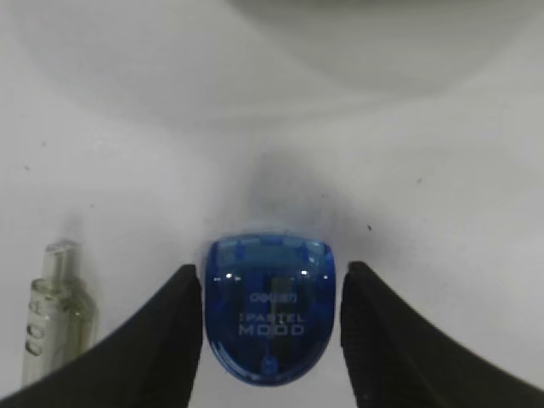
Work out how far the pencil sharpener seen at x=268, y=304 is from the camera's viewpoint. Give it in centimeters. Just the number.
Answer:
11
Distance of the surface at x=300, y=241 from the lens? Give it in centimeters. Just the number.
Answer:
12
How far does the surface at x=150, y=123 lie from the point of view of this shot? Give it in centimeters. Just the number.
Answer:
13
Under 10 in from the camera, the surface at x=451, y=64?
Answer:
yes
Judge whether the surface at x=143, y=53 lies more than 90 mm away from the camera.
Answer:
yes
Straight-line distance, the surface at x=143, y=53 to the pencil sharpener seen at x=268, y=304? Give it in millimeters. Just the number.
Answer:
81
